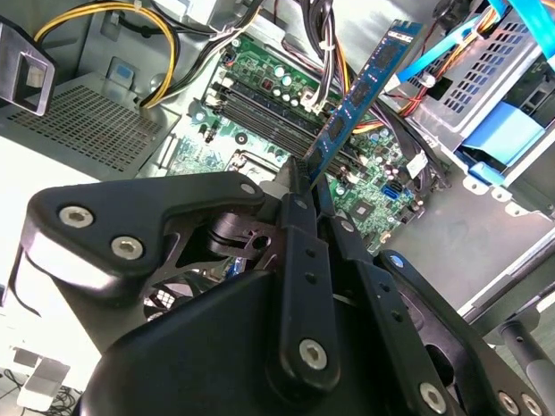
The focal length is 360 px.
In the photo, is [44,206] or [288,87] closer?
[44,206]

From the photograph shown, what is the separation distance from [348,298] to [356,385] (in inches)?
1.15

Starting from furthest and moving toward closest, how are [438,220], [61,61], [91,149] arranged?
[438,220] → [61,61] → [91,149]

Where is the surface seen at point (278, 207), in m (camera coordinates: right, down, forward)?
(0.000, 0.000, 0.130)

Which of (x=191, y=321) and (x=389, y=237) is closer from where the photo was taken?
(x=191, y=321)

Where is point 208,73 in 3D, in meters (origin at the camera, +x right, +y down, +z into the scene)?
(-0.061, -0.120, 0.315)

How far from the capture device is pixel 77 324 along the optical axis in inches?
2.61

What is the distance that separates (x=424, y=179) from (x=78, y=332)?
28.3cm

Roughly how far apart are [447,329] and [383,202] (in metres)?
0.285

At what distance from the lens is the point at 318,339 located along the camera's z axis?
7.0cm

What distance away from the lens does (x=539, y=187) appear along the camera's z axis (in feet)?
0.717

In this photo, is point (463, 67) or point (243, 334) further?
point (463, 67)

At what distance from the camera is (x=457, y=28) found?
0.260 m

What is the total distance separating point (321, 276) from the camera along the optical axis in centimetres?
8.9

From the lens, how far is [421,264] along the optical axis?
338 millimetres

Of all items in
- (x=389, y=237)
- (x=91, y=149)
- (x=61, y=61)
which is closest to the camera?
(x=91, y=149)

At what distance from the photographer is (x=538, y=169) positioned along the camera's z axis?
8.70 inches

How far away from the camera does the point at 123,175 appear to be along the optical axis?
8.72 inches

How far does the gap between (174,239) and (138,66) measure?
0.914 ft

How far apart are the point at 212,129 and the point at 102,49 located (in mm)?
118

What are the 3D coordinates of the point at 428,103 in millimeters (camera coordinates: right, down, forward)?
(109, -76, 254)

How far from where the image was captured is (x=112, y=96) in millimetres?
300
